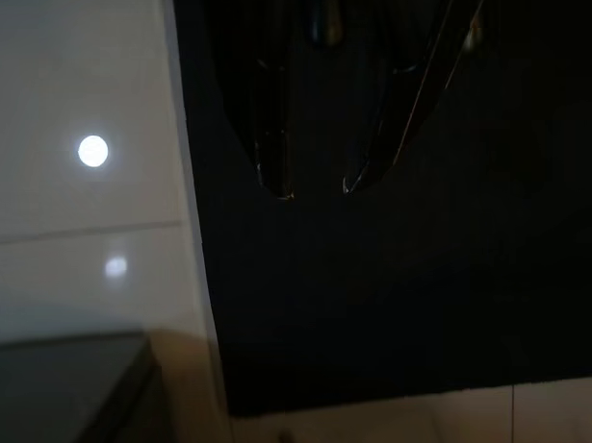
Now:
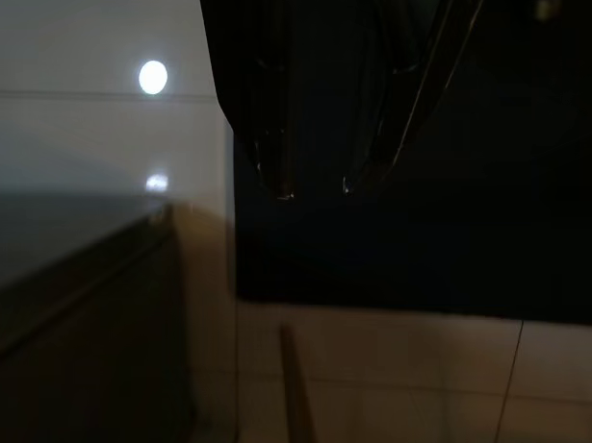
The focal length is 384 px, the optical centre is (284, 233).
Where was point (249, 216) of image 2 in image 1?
[233, 333]
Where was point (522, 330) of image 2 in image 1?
[514, 393]
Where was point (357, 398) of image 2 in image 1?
out of view
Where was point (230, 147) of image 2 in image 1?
[204, 268]
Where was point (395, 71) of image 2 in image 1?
on the gripper
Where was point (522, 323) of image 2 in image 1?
[512, 387]
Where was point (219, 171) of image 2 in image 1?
[195, 293]
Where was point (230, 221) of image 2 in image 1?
[212, 339]
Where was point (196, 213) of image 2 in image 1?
[176, 338]
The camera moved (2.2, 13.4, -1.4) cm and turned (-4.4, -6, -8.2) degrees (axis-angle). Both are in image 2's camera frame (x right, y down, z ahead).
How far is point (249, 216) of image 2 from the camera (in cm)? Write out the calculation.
In image 1: (233, 333)
Lens distortion: small
Without the rotation = (233, 333) rotated by (4.4, 6, 8.2) degrees = (263, 296)
Parallax in y = 296 − 216 = 80 px
Pixels from centre = 296 − 233 = 63 px
Depth = (focal length × move down − pixels from centre × move ahead) / parallax = (384 × 13.4 − 63 × (-1.4)) / 80 = (5145.6 − (-88.2)) / 80 = 5233.8 / 80 = 65.4 cm
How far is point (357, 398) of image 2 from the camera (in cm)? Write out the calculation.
In image 1: out of view, so can't triangulate
Depth by eye ≈ 78.8 cm
